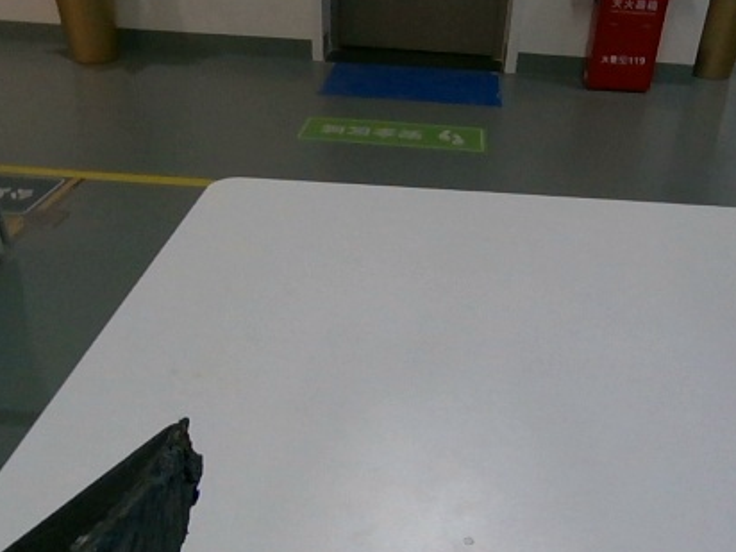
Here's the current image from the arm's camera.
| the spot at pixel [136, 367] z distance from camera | 468 millimetres |
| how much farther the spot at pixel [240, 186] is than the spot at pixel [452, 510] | 378 millimetres |
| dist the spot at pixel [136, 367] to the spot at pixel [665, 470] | 328 millimetres |
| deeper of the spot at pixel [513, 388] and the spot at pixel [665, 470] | the spot at pixel [513, 388] |
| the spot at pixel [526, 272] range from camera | 583 millimetres |
